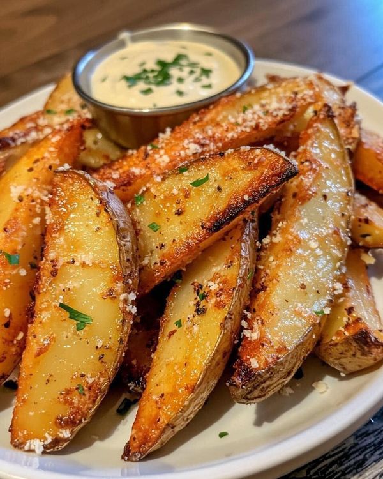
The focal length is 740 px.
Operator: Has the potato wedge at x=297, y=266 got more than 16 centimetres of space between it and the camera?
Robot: Yes
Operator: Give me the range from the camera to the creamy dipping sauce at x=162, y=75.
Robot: 29.5 centimetres
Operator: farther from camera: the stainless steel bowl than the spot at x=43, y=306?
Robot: Yes
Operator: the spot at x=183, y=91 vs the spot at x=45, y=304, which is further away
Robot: The spot at x=183, y=91
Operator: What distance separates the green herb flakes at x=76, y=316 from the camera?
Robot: 21.2 centimetres
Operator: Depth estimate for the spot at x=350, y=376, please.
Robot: 22.6 centimetres
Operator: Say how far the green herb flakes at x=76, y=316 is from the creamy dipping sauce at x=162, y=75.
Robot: 12.2 centimetres
